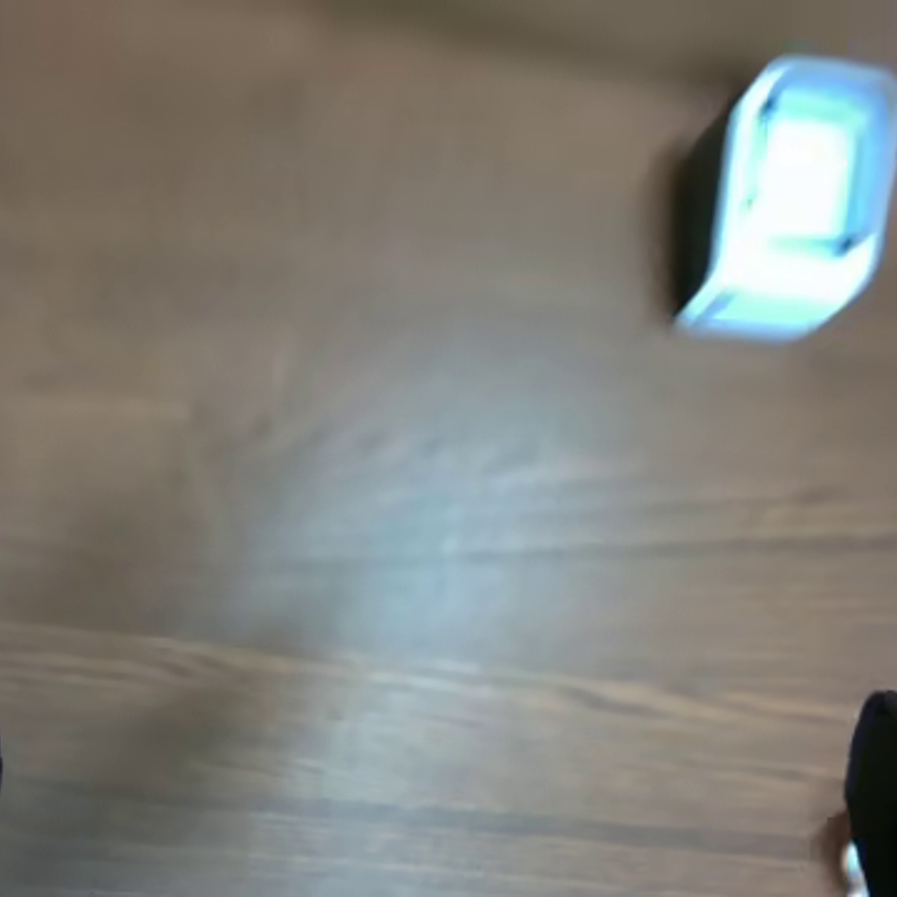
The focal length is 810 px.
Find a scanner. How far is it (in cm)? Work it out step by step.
Pixel: (803, 170)
Edge pixels: (758, 338), (802, 57)
Apparent span = sqrt((802 - 758)**2 + (338 - 57)**2) = 284 px
Actual span ~ 15.2 cm
Depth = focal length * actual span / apparent span = 810 * 15.2 / 284 = 43.4 cm
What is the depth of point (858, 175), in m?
0.439
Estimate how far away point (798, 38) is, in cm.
54.3
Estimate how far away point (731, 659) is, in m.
0.458
